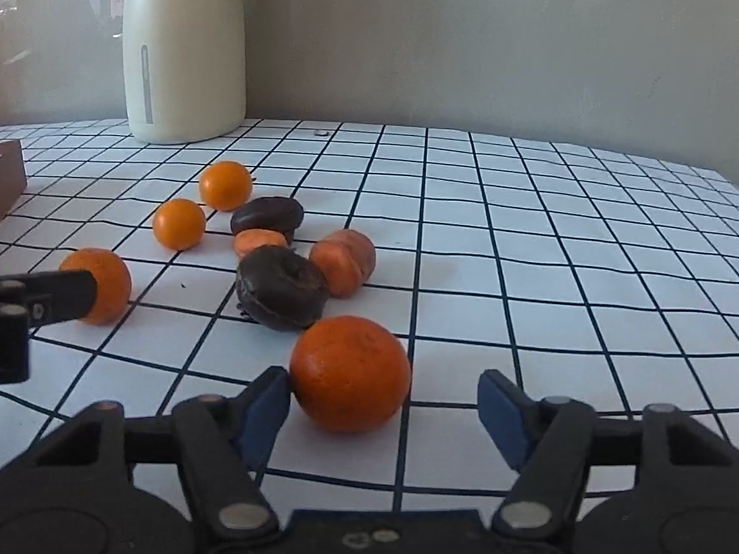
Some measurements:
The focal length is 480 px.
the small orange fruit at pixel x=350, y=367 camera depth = 14.8 cm
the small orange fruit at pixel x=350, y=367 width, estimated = 4.1 cm
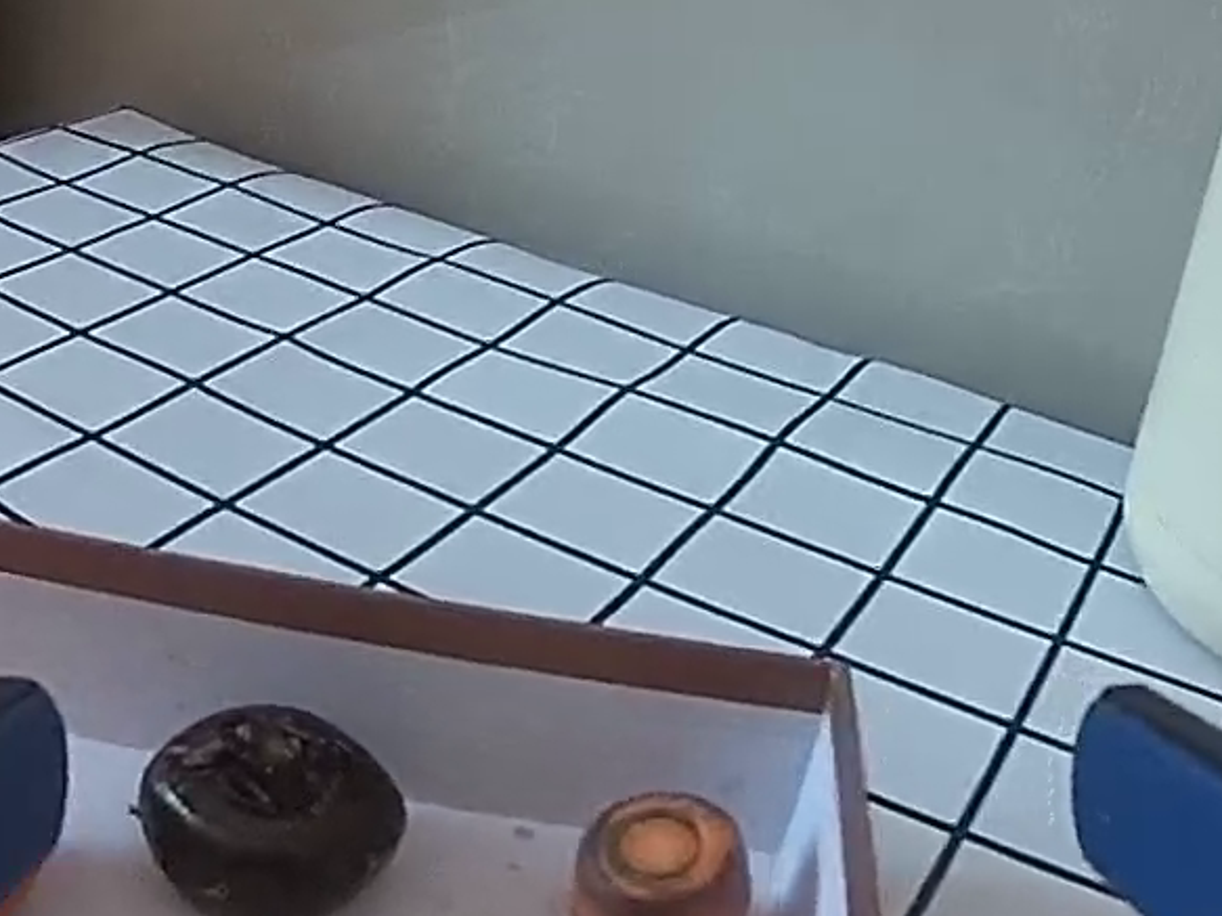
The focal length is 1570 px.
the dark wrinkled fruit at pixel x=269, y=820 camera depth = 24.7 cm
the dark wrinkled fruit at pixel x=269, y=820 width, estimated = 4.1 cm
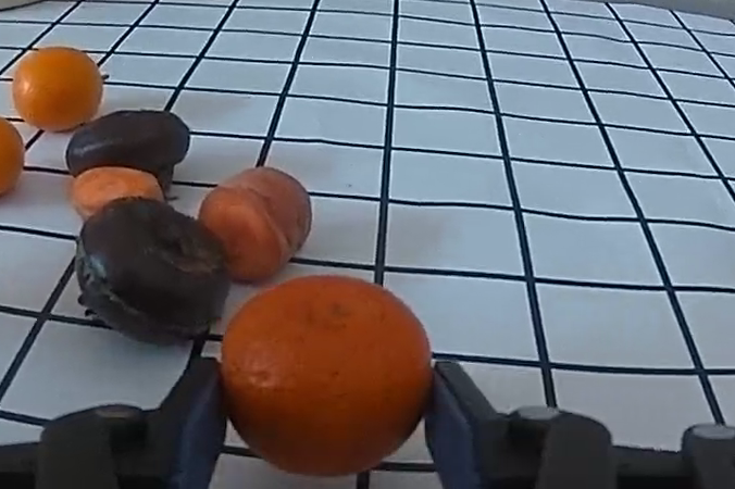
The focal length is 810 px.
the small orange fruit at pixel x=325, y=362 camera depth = 12.7 cm
